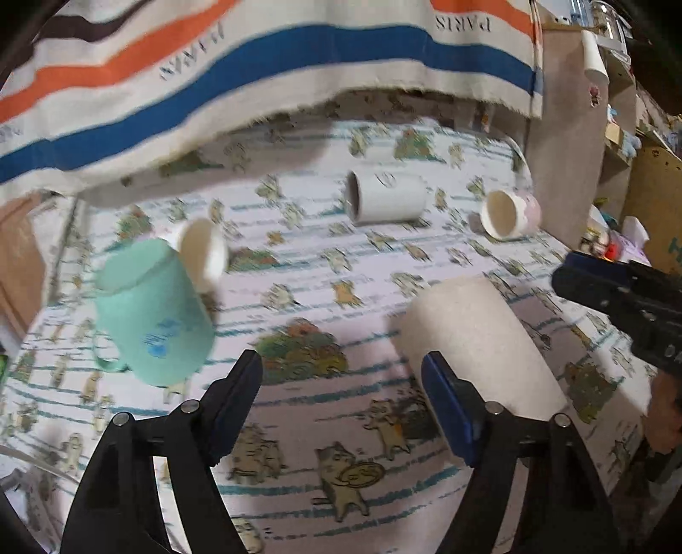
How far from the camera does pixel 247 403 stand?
86mm

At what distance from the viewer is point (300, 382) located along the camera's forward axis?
0.176 meters

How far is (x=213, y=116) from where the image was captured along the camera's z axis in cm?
23.5

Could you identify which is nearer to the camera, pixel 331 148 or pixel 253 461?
pixel 253 461

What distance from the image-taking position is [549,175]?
0.389 metres

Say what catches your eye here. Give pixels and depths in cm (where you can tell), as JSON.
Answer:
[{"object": "striped cloth", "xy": [256, 64]}, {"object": "pink cup", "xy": [512, 213], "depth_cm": 33.0}, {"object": "mint mug", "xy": [149, 311], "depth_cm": 13.4}, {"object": "small white cup", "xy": [205, 252], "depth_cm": 27.0}, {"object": "beige cup", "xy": [482, 341], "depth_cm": 11.7}, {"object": "white cylinder cup", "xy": [388, 196], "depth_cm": 34.8}]

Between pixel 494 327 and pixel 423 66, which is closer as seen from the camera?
pixel 494 327

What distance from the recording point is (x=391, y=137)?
15.24 inches

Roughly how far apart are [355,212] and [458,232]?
166 millimetres

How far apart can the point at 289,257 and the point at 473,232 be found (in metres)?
0.307

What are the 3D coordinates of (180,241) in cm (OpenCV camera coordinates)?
(-14.6, -3.9, 20.7)

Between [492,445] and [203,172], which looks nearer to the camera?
[492,445]

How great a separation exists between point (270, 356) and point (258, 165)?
303mm

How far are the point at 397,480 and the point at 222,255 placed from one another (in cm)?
27.3

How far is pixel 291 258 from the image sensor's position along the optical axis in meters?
0.309

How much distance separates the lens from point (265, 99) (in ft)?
0.775

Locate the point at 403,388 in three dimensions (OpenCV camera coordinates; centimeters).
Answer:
(4.5, 7.3, 17.1)

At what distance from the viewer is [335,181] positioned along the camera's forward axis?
1.330 feet
